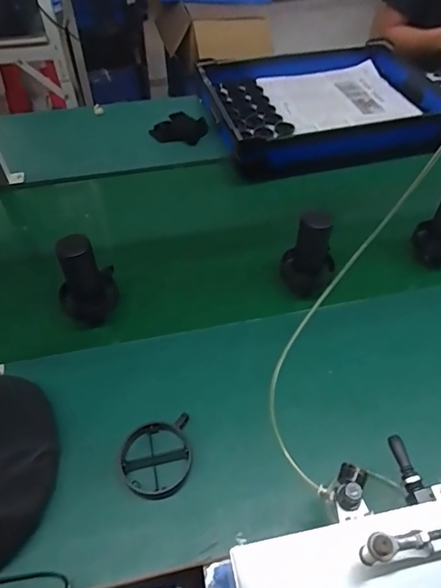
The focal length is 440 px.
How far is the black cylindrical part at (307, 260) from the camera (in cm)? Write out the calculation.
Edges: (305, 212), (309, 297)
Actual size ≈ 15.0 cm
Size in the image = √((309 − 305)² + (297 − 212)²) = 85 px
Depth = focal length × actual size / size in the image = 440 × 15.0 / 85 = 77.6 cm
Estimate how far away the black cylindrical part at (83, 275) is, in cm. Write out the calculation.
Edges: (83, 234), (90, 328)
Actual size ≈ 16.0 cm
Size in the image = √((90 − 83)² + (328 − 234)²) = 94 px
Depth = focal length × actual size / size in the image = 440 × 16.0 / 94 = 74.9 cm
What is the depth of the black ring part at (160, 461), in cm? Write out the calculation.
Edges: (156, 421), (156, 499)
Actual size ≈ 11.2 cm
Size in the image = 499 − 421 = 78 px
Depth = focal length × actual size / size in the image = 440 × 11.2 / 78 = 63.2 cm
